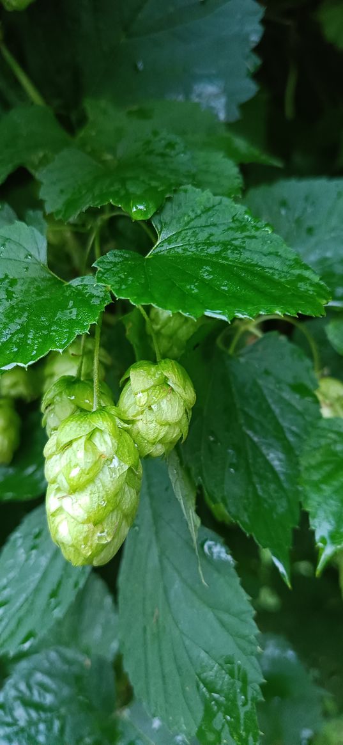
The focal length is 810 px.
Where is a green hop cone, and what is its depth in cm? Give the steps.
Position in the image: (91, 485)
Endpoints: (89, 563), (98, 409)
Size in the image = √((98 − 89)² + (563 − 409)²) = 154 px
Real size ≈ 3.7 cm
Depth = focal length × real size / size in the image = 810 × 3.7 / 154 = 19.5 cm
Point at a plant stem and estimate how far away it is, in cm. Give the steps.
Position in the image: (97, 364)
Endpoints: (94, 410), (101, 313)
Size in the image = √((101 − 94)² + (410 − 313)²) = 97 px
Real size ≈ 2.5 cm
Depth = focal length × real size / size in the image = 810 × 2.5 / 97 = 20.9 cm
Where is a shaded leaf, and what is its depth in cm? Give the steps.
Position in the image: (252, 434)
Endpoints: (248, 347), (285, 577)
Size in the image = √((285 − 248)² + (577 − 347)²) = 233 px
Real size ≈ 7.7 cm
Depth = focal length × real size / size in the image = 810 × 7.7 / 233 = 26.8 cm
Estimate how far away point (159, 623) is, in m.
0.269
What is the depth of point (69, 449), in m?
0.197
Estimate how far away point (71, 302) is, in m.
0.205
